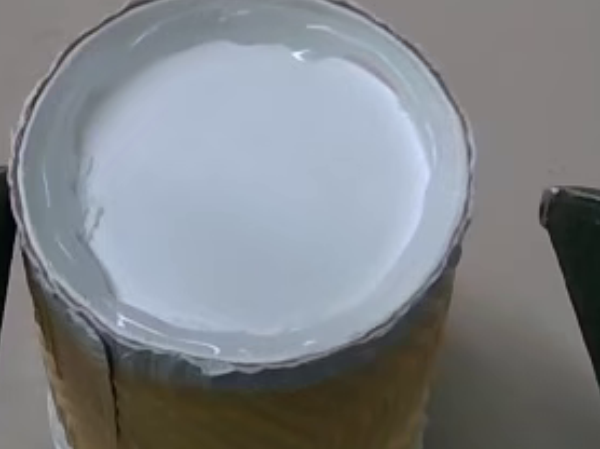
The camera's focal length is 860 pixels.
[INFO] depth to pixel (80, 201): 8.8 centimeters
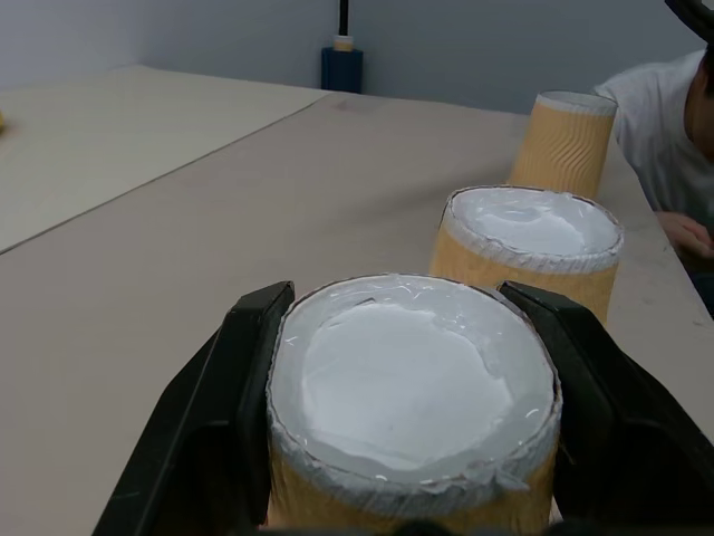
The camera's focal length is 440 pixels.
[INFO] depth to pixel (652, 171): 82.9 centimeters
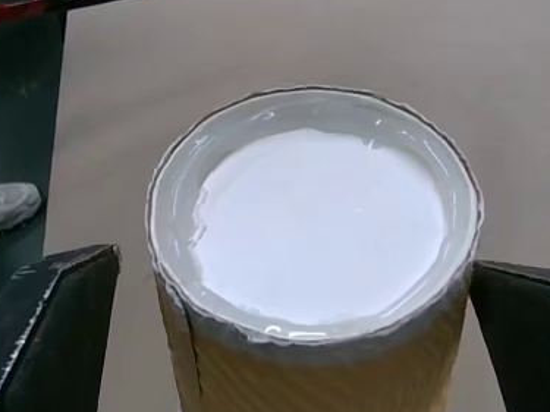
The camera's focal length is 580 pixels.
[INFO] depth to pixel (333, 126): 10.4 centimeters
